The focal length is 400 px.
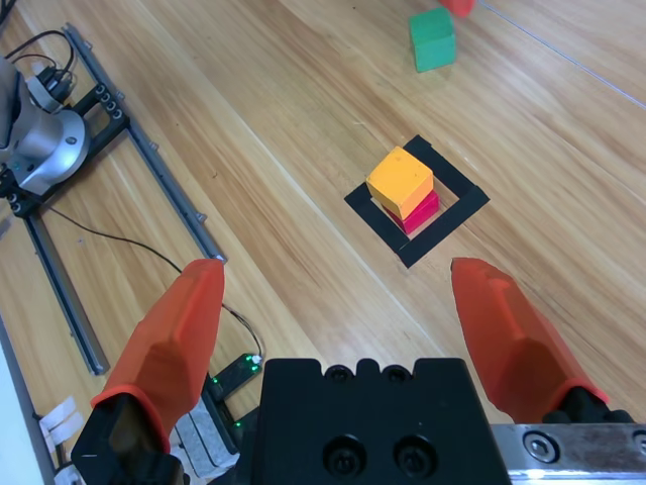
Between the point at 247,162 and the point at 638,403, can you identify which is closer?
the point at 638,403

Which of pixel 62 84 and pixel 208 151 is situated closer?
pixel 208 151

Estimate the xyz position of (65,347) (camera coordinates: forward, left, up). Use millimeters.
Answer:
(481, 317, -118)

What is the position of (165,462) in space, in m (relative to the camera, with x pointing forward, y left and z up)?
(0.080, 0.032, -0.043)

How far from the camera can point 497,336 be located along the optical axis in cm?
11.2

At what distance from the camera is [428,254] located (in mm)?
381

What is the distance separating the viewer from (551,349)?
0.097 m

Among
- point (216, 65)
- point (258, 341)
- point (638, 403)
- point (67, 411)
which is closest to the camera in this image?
point (638, 403)

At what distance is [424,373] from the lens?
79 mm

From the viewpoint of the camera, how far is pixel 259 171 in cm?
46.2

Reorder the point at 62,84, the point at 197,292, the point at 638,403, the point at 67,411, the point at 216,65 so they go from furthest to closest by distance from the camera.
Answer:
the point at 62,84 > the point at 216,65 > the point at 67,411 > the point at 638,403 > the point at 197,292

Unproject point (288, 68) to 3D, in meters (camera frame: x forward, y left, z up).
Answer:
(0.489, 0.043, 0.227)

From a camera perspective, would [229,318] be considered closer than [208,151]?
Yes

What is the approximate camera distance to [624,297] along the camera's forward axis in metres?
0.323

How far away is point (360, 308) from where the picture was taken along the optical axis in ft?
1.269

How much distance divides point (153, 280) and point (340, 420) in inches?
17.56

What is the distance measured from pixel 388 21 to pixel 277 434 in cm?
50.4

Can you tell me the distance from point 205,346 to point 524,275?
0.317 metres

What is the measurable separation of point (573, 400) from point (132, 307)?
0.473 meters

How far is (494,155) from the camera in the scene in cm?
38.6

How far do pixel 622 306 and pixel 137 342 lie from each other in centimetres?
37.0

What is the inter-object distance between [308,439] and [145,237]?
1.556ft

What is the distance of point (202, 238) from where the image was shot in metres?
0.446
